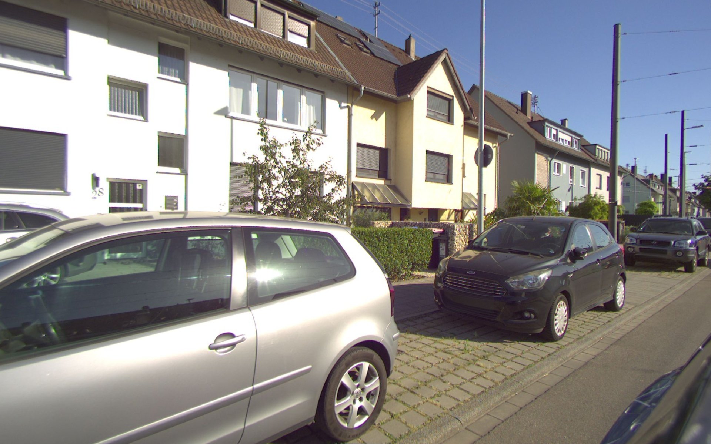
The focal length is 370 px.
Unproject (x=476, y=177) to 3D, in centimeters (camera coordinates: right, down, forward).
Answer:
(702, -218, 2062)

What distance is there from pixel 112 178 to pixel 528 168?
2552cm

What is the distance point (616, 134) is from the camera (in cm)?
1644

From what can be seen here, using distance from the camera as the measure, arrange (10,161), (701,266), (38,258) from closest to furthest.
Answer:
(38,258), (10,161), (701,266)

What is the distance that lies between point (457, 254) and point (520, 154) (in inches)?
972

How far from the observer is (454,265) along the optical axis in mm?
4949

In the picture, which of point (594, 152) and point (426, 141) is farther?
point (594, 152)

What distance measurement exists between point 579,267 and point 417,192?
11066 millimetres

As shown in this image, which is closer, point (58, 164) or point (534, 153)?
point (58, 164)

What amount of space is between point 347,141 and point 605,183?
1289 inches

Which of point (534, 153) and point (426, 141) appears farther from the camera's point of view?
point (534, 153)

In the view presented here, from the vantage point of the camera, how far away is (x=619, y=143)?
16.4 meters

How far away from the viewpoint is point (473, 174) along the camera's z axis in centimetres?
2039

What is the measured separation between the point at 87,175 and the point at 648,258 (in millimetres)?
16532

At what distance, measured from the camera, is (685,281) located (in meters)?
9.14

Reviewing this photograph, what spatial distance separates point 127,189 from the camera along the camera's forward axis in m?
10.0

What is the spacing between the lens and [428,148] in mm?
16387

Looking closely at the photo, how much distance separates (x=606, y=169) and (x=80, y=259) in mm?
43524

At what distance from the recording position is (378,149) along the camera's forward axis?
1590 centimetres

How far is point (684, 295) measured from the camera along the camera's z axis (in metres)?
7.51

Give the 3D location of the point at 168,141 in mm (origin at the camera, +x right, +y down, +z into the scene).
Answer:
(-5298, -2127, 10681)

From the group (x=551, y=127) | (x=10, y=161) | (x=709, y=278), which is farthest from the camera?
(x=551, y=127)

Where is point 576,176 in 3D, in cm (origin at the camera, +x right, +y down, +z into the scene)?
(1924, -341, 3130)
